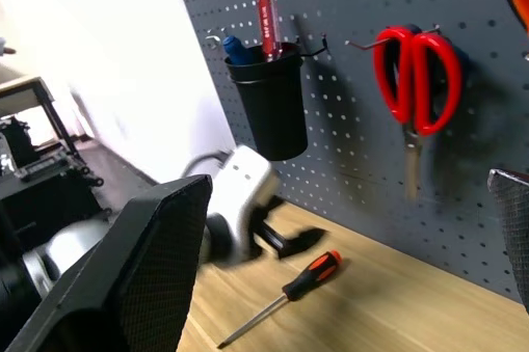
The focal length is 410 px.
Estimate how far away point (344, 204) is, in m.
0.58
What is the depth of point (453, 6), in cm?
32.3
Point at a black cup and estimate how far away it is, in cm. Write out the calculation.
Position in the image: (269, 84)
Opposite edges: (245, 111), (300, 93)
Size in pixels = √((300 - 245)² + (111 - 93)²) = 58 px
Physical size ≈ 6.4 cm
Depth = focal length · physical size / size in pixels = 410 · 6.4 / 58 = 45.2 cm
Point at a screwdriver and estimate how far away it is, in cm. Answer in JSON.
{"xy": [315, 275], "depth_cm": 50.6}
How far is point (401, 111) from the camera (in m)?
0.35
